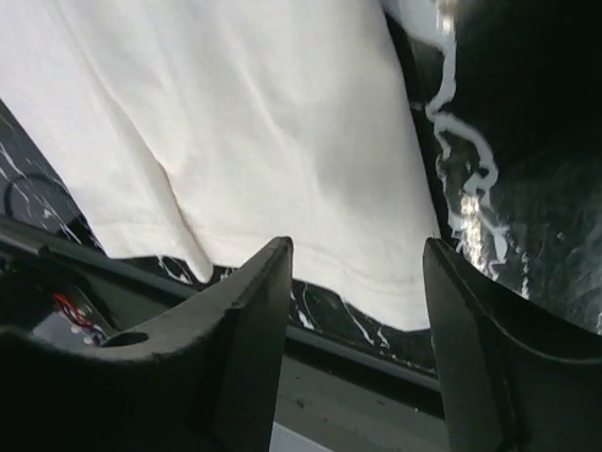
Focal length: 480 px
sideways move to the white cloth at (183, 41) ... 0.060 meters to the left.
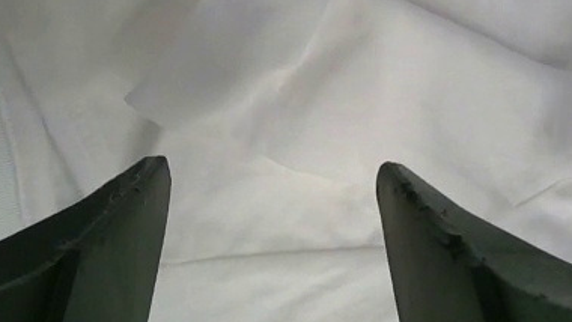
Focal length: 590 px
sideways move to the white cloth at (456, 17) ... 0.070 meters to the right.
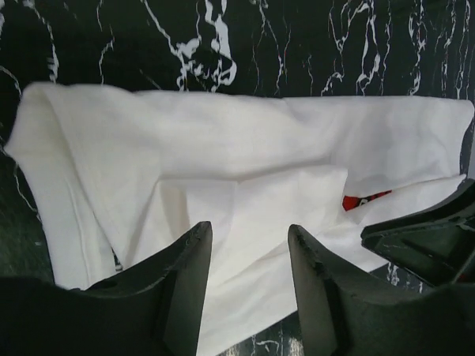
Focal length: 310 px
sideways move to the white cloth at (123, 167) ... 0.087 meters to the left.
